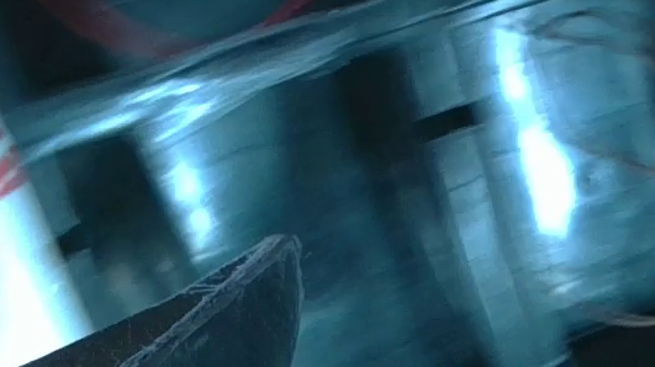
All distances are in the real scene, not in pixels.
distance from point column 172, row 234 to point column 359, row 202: 6.9 cm
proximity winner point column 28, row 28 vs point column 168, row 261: Point column 28, row 28
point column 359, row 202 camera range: 31.4 cm
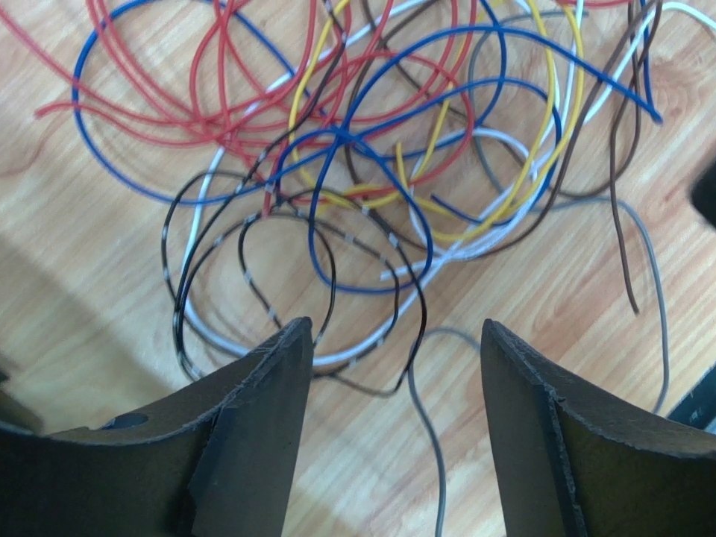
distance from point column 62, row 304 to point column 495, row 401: 14.9 cm
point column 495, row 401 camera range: 12.3 cm
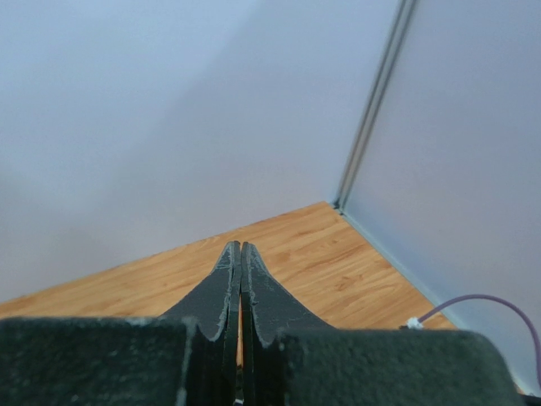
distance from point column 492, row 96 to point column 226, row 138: 52.7 cm
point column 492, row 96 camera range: 72.9 cm
